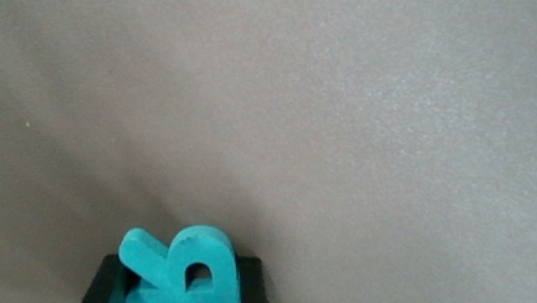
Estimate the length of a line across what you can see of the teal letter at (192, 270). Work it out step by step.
Actual size ≈ 3.0 cm
Edges: (134, 273), (236, 269)
Size in the image = sqrt((236 - 134)^2 + (273 - 269)^2) = 102 px
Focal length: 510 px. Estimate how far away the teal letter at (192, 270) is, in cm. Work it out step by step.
Distance = focal length * actual size / size in the image = 510 * 3.0 / 102 = 15.0 cm
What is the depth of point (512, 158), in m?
0.15
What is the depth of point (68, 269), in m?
0.15
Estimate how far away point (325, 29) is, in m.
0.14
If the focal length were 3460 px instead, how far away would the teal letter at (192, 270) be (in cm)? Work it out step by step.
Distance = focal length * actual size / size in the image = 3460 * 3.0 / 102 = 101.8 cm
